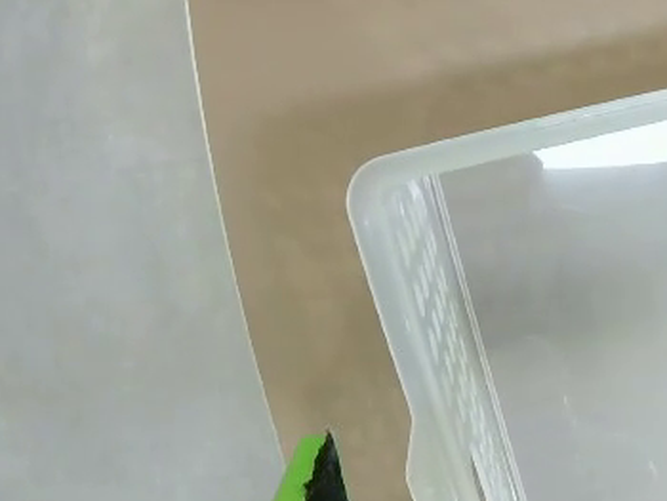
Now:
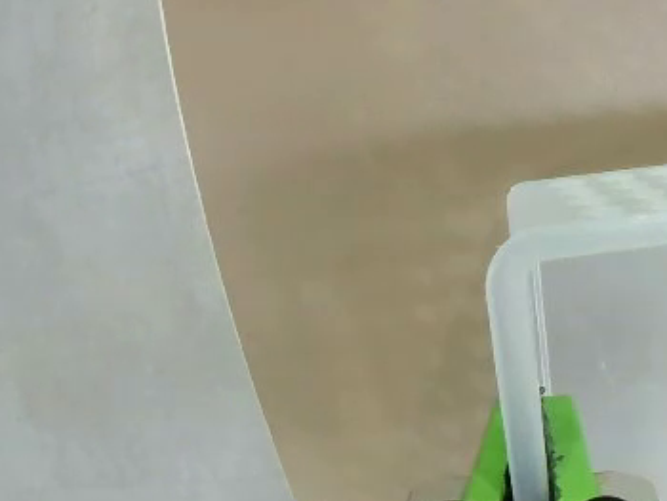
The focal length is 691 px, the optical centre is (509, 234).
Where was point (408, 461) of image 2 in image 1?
[383, 409]
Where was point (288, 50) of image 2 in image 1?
[294, 35]
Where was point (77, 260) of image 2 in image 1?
[63, 256]
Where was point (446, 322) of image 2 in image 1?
hidden
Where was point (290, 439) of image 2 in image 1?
[278, 385]
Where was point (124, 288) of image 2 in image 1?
[109, 286]
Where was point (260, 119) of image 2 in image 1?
[267, 94]
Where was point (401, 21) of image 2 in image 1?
[392, 14]
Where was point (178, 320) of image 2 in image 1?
[160, 320]
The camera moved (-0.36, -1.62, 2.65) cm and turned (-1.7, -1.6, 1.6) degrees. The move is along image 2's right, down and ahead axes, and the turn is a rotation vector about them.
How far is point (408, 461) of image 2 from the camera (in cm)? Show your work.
In image 1: (383, 409)
Lens distortion: too large to triangulate
Depth by eye: about 20.1 cm
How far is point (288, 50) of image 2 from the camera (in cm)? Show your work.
In image 1: (294, 35)
Lens distortion: too large to triangulate
Depth by eye: about 16.6 cm
